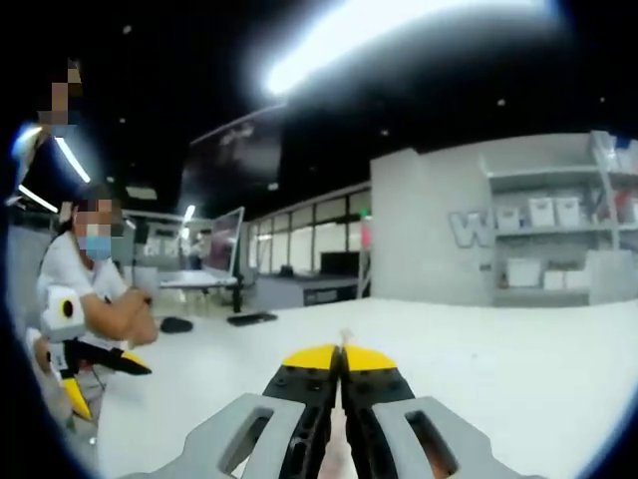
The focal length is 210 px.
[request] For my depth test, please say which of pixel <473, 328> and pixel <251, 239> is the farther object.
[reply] pixel <251, 239>
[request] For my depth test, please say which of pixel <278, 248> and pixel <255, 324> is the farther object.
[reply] pixel <278, 248>
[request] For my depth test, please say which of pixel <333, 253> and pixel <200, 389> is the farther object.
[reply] pixel <333, 253>
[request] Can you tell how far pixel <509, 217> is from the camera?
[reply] 1.52 metres
